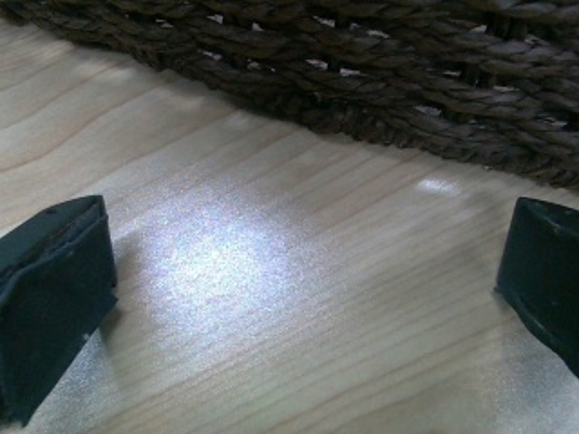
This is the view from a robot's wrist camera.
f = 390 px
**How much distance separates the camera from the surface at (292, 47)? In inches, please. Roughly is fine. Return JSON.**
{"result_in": 3}

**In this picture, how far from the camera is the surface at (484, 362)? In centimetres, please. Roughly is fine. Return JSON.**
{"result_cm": 9}

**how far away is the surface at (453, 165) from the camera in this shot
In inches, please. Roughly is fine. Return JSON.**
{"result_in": 4}

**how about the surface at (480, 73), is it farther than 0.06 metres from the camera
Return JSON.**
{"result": true}

